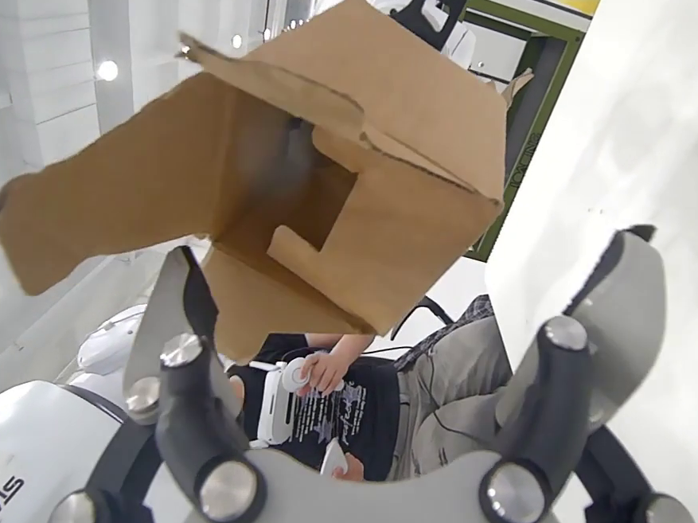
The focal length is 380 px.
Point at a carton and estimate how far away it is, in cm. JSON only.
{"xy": [311, 179], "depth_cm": 18.4}
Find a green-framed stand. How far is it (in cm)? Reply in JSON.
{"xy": [551, 30], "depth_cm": 87.8}
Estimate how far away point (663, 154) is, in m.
0.33
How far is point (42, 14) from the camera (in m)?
3.31
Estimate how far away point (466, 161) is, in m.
0.12
